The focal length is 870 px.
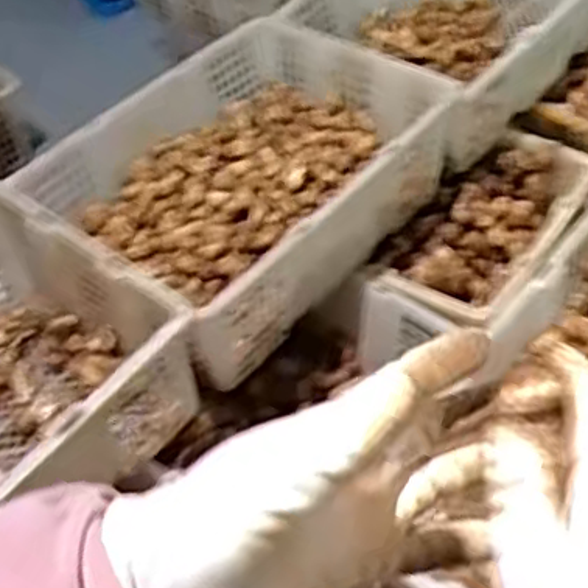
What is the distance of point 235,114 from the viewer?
1.18 metres

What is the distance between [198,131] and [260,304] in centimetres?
31.1

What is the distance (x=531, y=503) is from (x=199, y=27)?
1.26m

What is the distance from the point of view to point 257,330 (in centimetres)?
95.2

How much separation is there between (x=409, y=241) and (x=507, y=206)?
0.15 m

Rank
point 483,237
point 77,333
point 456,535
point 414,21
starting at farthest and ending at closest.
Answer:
point 414,21, point 483,237, point 77,333, point 456,535

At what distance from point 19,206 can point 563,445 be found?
0.76m

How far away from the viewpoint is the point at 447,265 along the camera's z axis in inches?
43.92

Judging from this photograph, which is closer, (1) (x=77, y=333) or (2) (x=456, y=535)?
(2) (x=456, y=535)

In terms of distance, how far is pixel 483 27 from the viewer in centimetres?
133.2

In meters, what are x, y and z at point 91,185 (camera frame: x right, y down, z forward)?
(-0.257, -0.138, 1.111)

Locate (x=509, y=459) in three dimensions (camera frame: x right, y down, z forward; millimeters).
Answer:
(86, 66, 345)

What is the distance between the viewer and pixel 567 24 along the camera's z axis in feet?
3.99

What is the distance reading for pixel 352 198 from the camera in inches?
38.65

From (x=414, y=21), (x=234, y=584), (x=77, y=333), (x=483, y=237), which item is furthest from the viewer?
(x=414, y=21)

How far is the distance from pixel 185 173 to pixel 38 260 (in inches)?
9.05

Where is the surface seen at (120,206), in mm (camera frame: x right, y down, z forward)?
(-208, -106, 1048)

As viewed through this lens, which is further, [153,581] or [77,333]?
[77,333]

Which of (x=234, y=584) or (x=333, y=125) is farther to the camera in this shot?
(x=333, y=125)

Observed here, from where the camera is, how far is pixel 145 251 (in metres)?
1.03

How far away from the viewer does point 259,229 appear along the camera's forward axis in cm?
102.3

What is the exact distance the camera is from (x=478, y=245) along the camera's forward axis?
116.7cm

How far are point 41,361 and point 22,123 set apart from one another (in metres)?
0.64
